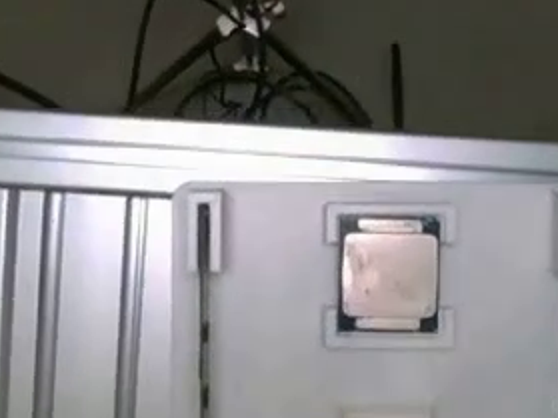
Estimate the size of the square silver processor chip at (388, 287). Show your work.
True span ~ 5.0 cm
Edge pixels: (388, 218), (388, 330)
Span in the image = 330 - 218 = 112 px
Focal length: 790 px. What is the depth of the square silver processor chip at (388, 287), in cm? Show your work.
Depth = focal length * true span / span in the image = 790 * 5.0 / 112 = 35.3 cm
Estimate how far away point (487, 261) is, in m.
0.363
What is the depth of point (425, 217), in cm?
35.3
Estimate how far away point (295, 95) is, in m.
1.140
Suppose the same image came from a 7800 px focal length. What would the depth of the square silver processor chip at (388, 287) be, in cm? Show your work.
Depth = focal length * true span / span in the image = 7800 * 5.0 / 112 = 348.2 cm
